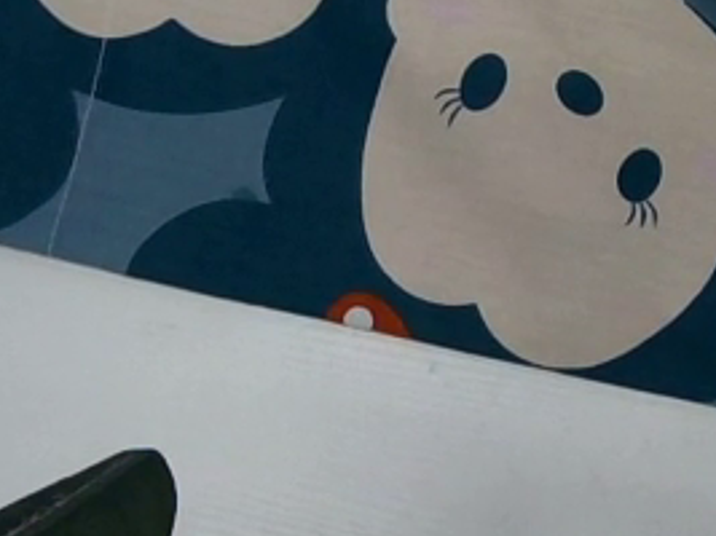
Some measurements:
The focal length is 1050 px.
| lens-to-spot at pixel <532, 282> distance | 328 mm |
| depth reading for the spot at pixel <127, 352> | 347 mm |
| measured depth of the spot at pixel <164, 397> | 344 mm |
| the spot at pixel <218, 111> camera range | 349 mm |
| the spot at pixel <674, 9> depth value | 329 mm |
